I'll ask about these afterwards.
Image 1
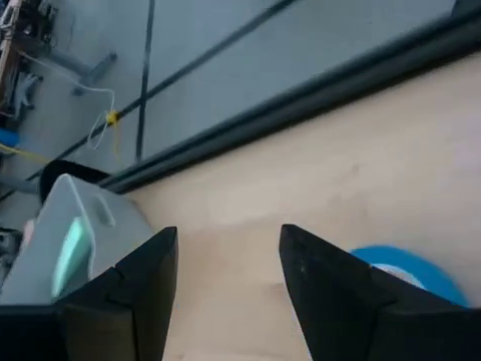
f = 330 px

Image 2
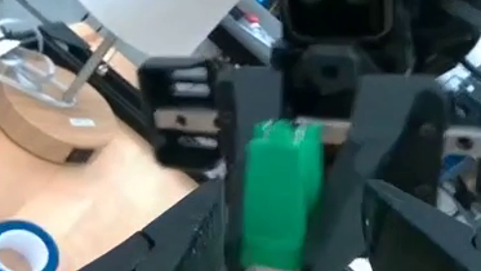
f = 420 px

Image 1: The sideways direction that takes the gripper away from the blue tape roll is left.
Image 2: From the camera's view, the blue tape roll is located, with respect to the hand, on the left.
